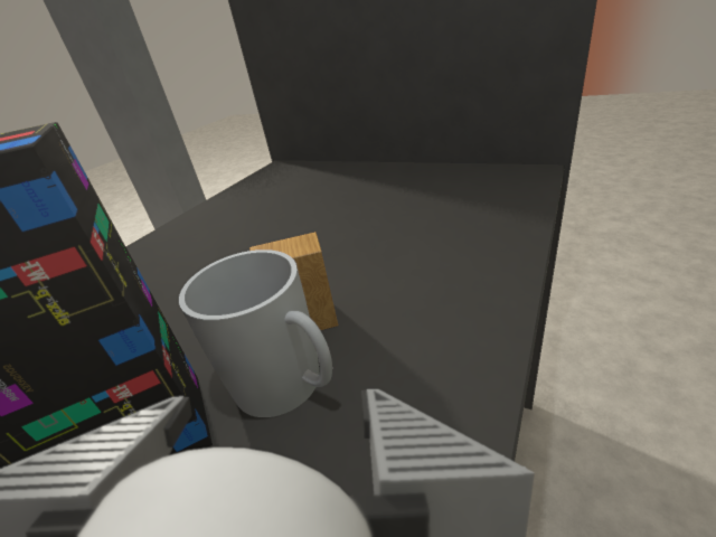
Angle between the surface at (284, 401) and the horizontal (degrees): 85
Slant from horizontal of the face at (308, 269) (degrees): 90
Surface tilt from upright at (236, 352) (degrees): 1
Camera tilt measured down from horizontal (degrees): 33
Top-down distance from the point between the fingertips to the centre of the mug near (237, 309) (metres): 0.178
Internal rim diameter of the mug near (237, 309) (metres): 0.085
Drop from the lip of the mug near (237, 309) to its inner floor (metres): 0.114
